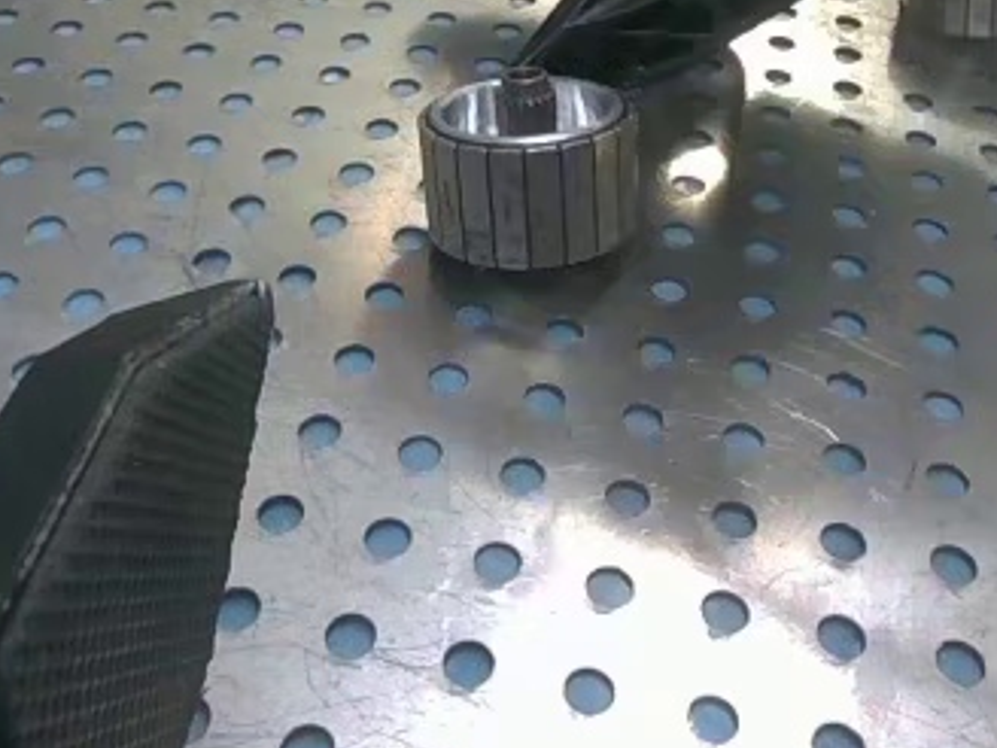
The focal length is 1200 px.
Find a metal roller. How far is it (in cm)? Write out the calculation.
Location: (530, 150)
Edge pixels: (424, 168), (636, 168)
Apparent size = 636 - 424 = 212 px
Actual size ≈ 3.5 cm
Distance from the camera = focal length · actual size / apparent size = 1200 · 3.5 / 212 = 19.8 cm
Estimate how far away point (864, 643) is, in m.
0.149
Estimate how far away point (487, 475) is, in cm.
16.7
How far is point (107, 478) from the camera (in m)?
0.071
